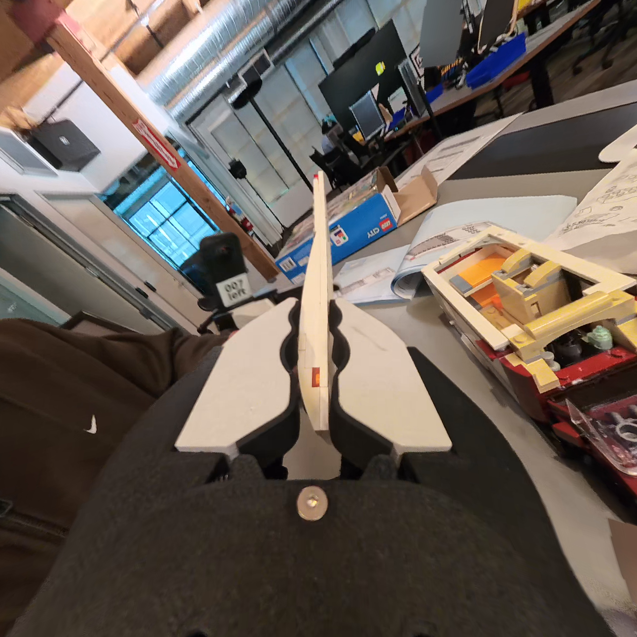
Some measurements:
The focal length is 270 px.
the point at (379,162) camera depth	279.3 centimetres
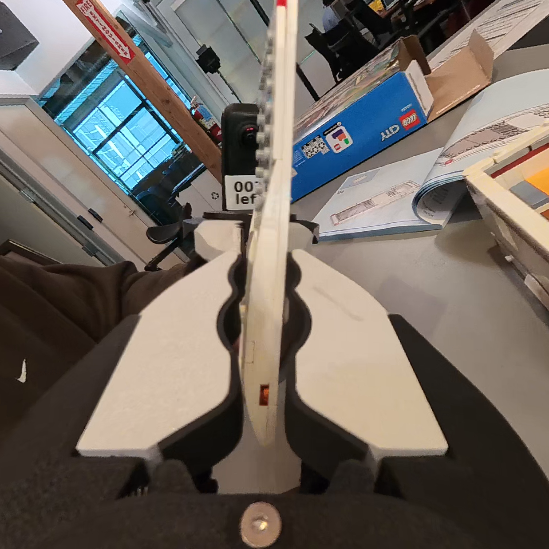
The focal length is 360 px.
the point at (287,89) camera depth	11.6 centimetres
